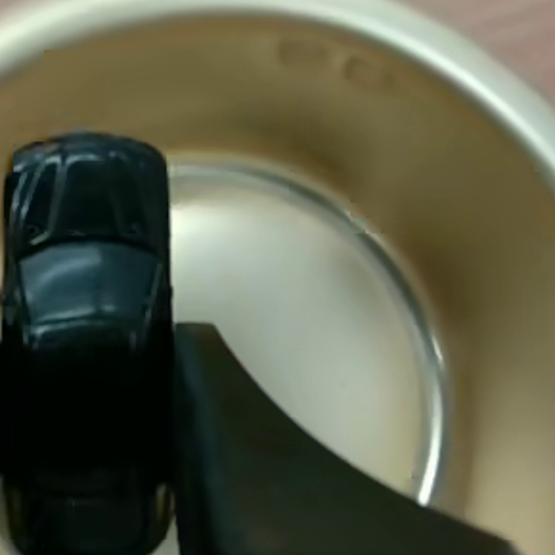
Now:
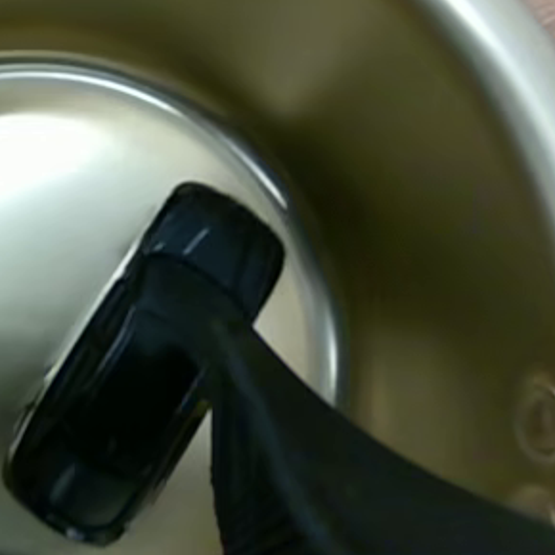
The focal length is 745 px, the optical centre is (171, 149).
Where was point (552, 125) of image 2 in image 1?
out of view
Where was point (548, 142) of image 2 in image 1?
out of view
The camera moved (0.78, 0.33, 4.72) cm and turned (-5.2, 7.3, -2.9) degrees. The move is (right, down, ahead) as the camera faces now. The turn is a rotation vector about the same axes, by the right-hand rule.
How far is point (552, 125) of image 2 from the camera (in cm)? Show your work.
Match in image 1: out of view, so can't triangulate
Estimated depth ≈ 10.5 cm
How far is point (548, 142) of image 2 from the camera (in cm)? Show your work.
Match in image 1: out of view, so can't triangulate
Estimated depth ≈ 10.4 cm
